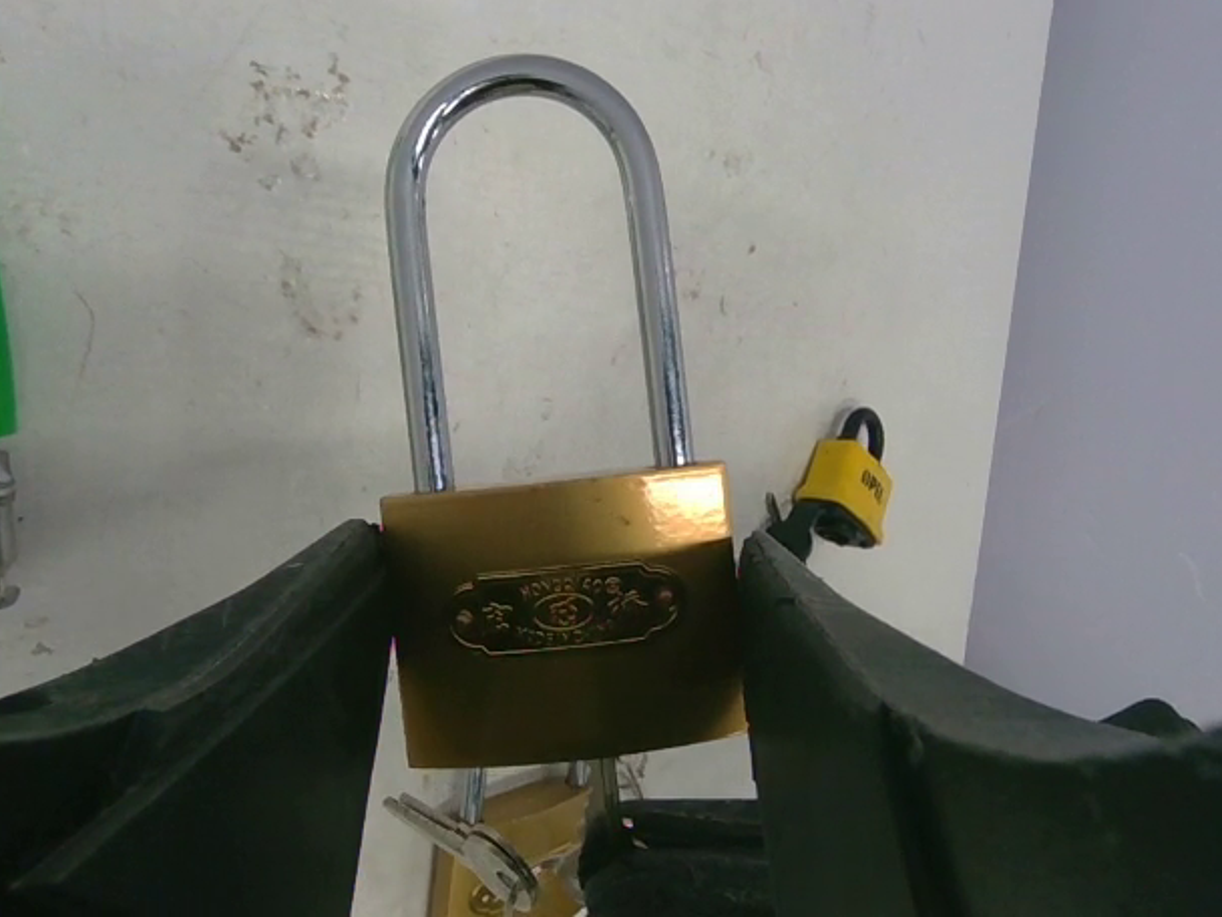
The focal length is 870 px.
Suppose the camera sits at the origin with axes x right, y down, z forward. Where, in meters, is the key?
(-0.025, 0.079, 0.174)
In the camera's frame, with x right, y down, z forward, what is the (x, y, z) position of the padlock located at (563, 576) in meters?
(-0.004, 0.020, 0.136)
